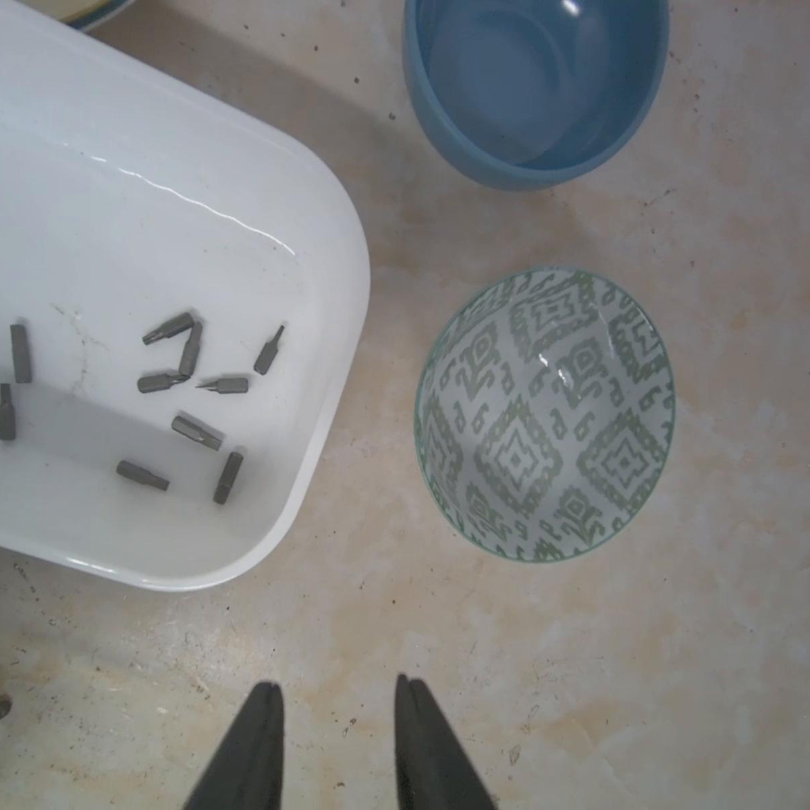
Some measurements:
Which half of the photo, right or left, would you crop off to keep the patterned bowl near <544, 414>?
Left
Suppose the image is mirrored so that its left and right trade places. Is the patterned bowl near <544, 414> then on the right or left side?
Left
